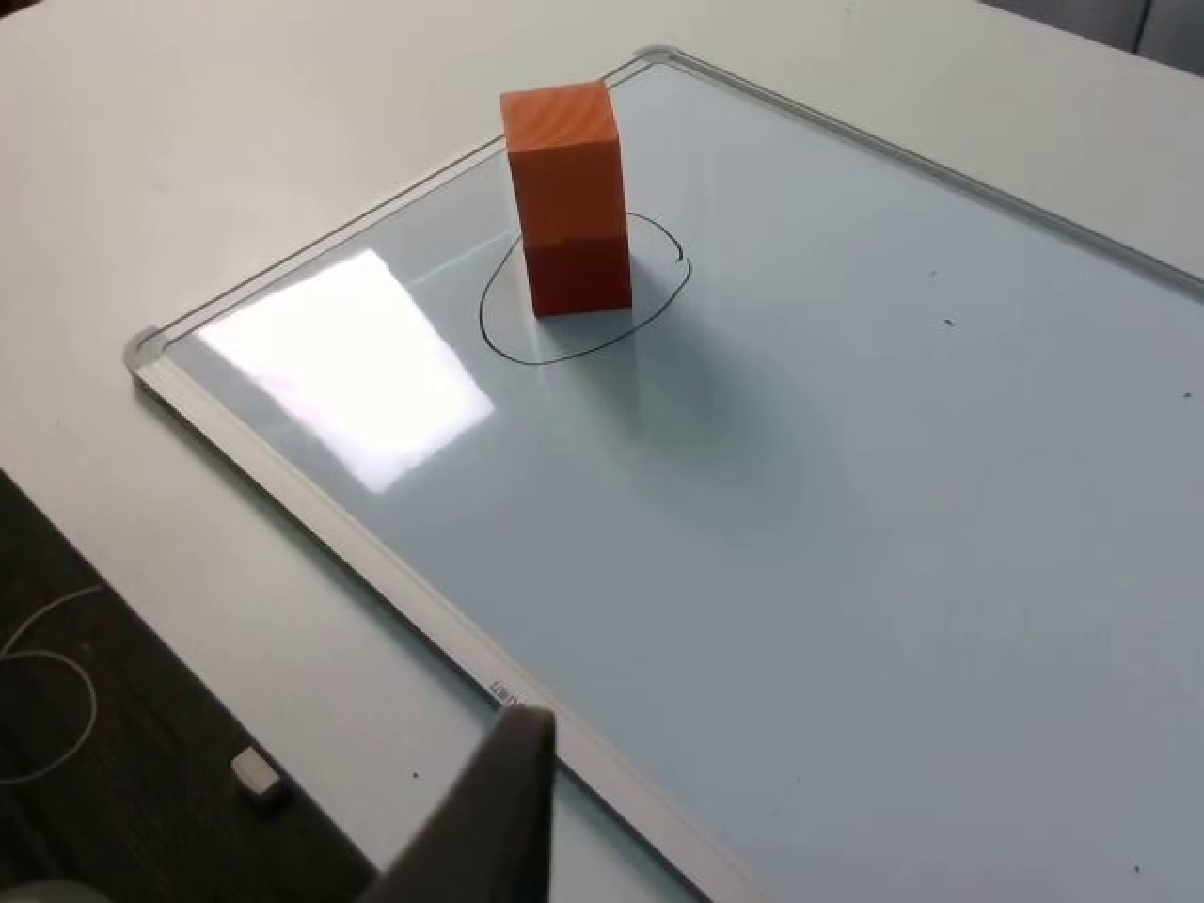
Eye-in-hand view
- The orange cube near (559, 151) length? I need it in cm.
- 11 cm end to end.
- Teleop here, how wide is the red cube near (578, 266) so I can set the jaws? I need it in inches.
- 2 in, roughly.
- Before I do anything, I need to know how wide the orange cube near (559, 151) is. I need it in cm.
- roughly 5 cm
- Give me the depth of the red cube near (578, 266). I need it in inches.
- Estimated at 22 in.
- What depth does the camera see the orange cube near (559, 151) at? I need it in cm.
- Estimated at 50 cm.
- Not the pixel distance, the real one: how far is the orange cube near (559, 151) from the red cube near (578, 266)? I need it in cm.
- ~6 cm
